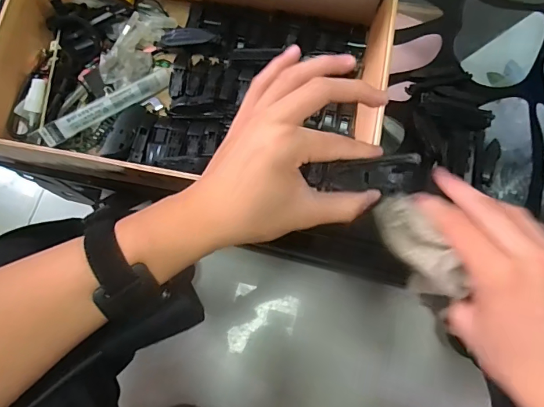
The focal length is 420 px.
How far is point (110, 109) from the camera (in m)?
0.50
